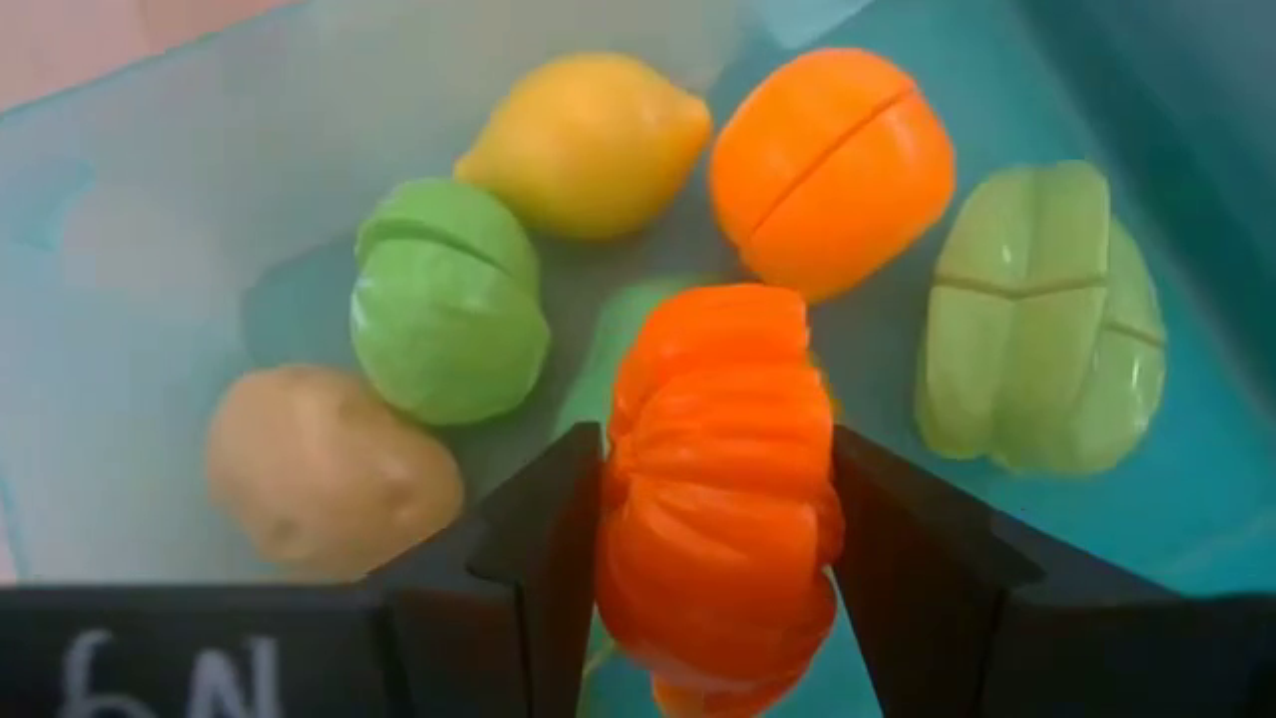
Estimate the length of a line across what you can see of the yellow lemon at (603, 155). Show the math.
Real size ≈ 4.5 cm
Endpoints: (509, 94), (672, 199)
Size in the image = √((672 - 509)² + (199 - 94)²) = 194 px
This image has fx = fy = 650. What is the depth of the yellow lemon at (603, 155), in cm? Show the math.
Depth = focal length · real size / size in the image = 650 · 4.5 / 194 = 15.1 cm
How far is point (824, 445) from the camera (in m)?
0.09
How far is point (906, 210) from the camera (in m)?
0.14
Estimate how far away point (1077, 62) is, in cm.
17.5
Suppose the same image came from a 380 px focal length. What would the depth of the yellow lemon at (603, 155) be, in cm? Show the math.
Depth = focal length · real size / size in the image = 380 · 4.5 / 194 = 8.8 cm
